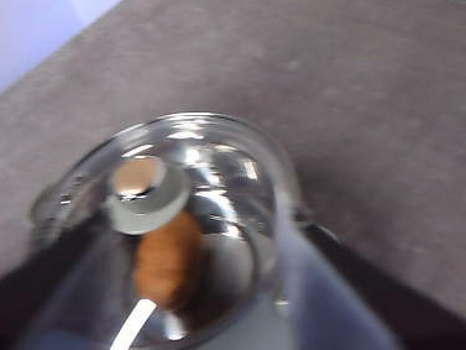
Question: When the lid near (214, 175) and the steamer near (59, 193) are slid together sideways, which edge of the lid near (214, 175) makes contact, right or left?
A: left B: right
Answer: A

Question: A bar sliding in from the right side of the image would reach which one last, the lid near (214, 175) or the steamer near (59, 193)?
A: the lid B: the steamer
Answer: B

